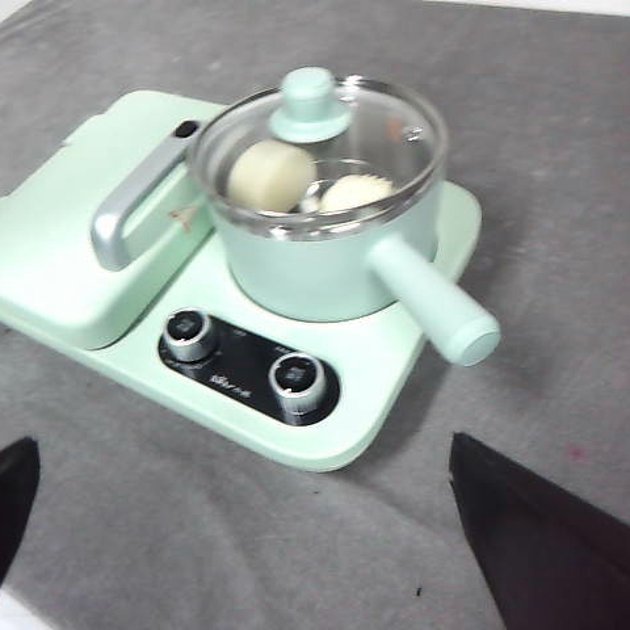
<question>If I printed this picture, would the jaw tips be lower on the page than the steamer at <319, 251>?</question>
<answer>Yes.</answer>
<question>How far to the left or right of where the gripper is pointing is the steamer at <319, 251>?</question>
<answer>Should be 43 mm right.</answer>
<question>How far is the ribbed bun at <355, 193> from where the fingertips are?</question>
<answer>It measures 283 mm.</answer>
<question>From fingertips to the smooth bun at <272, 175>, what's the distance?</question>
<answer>Something like 303 mm.</answer>
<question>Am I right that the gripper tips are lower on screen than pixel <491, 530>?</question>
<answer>No.</answer>
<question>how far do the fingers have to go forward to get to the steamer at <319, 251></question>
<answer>228 mm or so.</answer>
